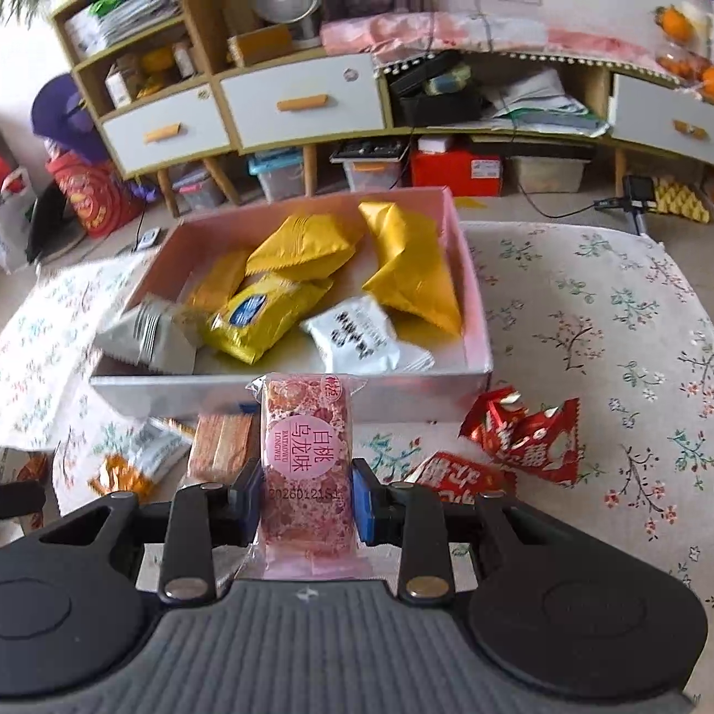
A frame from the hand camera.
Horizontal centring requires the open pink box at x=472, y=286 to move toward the left.
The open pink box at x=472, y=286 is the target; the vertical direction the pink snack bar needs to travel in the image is up.
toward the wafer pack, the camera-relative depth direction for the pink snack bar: farther
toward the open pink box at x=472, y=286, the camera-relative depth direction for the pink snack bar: farther
